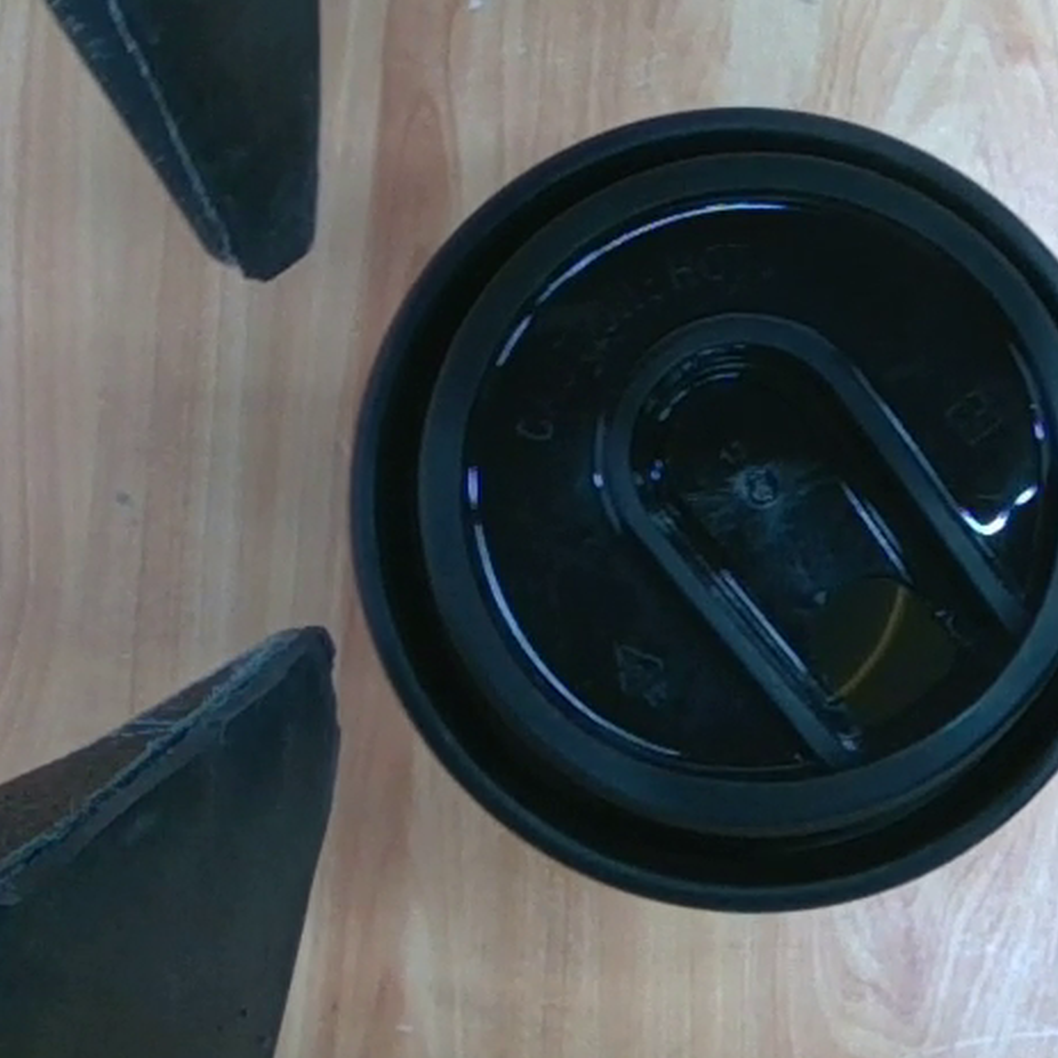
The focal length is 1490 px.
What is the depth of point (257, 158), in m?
0.13
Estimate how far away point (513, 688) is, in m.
0.15
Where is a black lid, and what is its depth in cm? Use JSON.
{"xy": [752, 476], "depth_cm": 15.4}
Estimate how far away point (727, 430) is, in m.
0.15
